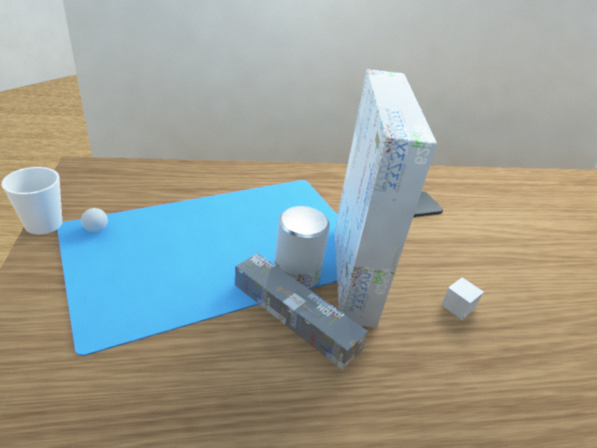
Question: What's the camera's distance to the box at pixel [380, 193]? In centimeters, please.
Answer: 51 cm.

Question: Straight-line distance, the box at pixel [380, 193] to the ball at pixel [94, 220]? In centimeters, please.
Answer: 47 cm.

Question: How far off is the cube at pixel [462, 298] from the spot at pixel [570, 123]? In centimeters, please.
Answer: 97 cm.

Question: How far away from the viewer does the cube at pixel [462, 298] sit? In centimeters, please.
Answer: 66 cm.

